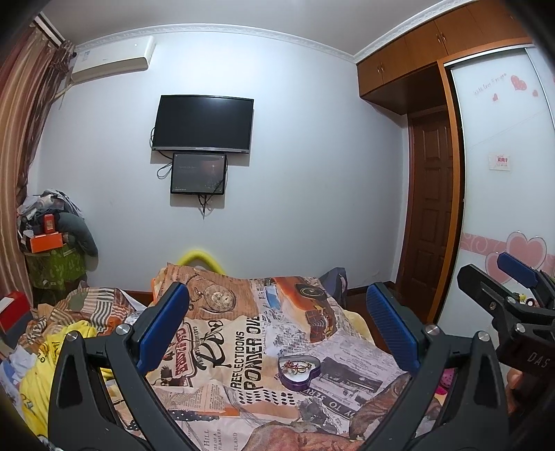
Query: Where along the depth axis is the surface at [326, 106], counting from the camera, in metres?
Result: Around 1.686 m.
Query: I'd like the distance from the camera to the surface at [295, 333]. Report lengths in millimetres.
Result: I'd say 576 mm.
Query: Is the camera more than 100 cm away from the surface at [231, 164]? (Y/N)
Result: Y
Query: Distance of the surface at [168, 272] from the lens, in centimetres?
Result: It's 78.0 cm away.
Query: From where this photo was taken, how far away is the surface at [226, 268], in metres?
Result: Around 1.616 m.
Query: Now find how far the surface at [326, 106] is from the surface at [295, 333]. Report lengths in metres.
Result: roughly 1.817 m
